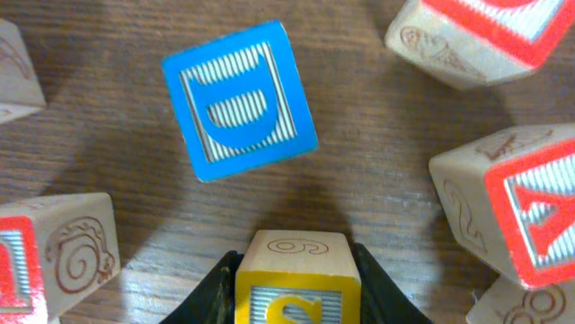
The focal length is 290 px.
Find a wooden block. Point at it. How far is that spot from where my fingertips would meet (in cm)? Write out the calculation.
Where the fingertips would meet: pixel (284, 266), depth: about 9.5 cm
Wooden block: pixel (298, 282), depth: about 6.8 cm
Forward = object depth - fingertip depth = 6.8 - 9.5 = -2.7 cm
Right of the fingertips: about 0.3 cm
Down from the fingertips: about -0.6 cm
Distance = sqrt(forward^2 + right^2 + down^2) = sqrt((-2.7)^2 + 0.3^2 + (-0.6)^2) = 2.8 cm
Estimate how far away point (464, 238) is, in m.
0.091
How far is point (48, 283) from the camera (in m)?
0.081
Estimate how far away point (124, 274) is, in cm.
11.0
